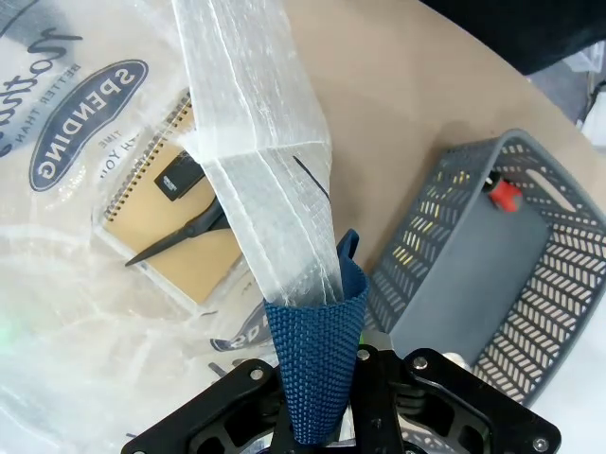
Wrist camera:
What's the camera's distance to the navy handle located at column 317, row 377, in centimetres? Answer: 8.3 centimetres
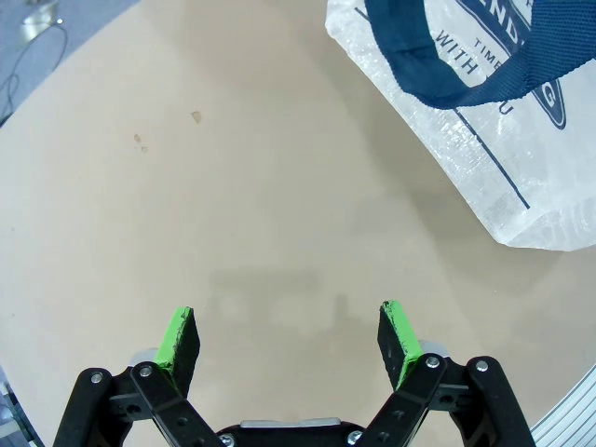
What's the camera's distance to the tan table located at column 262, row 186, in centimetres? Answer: 25.8 centimetres
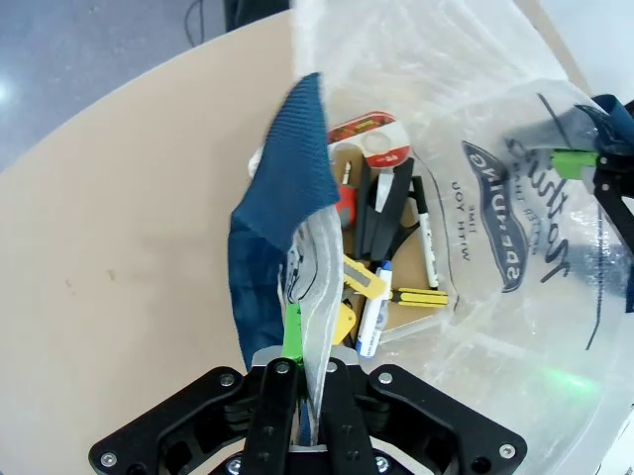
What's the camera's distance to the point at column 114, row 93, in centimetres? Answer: 34.7 centimetres
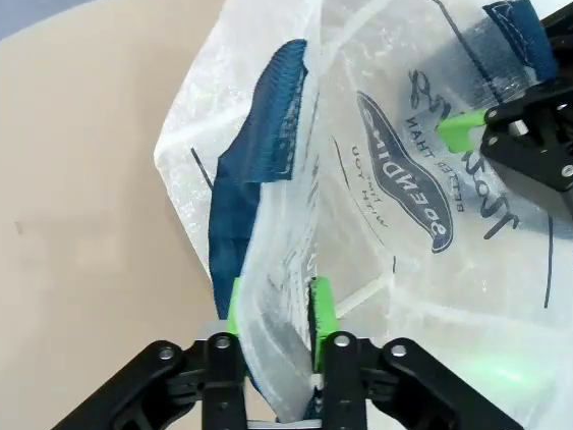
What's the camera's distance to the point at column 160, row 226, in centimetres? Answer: 32.3 centimetres
